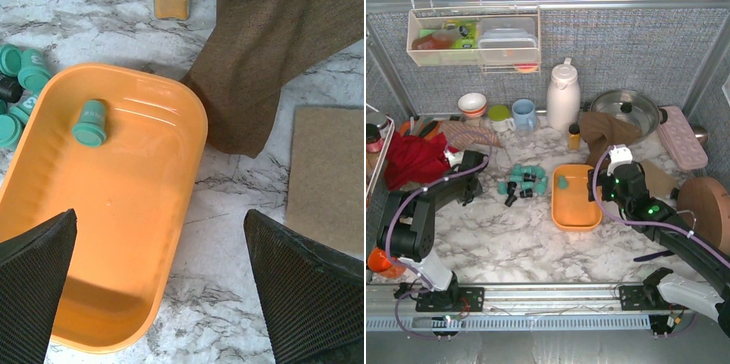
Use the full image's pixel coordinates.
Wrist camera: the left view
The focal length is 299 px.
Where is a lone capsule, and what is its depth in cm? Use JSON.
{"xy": [88, 123], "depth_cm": 30.4}
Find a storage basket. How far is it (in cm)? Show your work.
Position in the image: (200, 122)
Opposite edges: (4, 179), (182, 231)
Span in pixels = √((182 − 4)² + (231 − 179)²) = 185 px
Actual span ≈ 16.4 cm
Distance from the camera = focal length × actual span / span in pixels = 299 × 16.4 / 185 = 26.5 cm
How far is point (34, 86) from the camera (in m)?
0.341
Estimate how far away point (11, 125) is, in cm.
30.3
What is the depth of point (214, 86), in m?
0.273
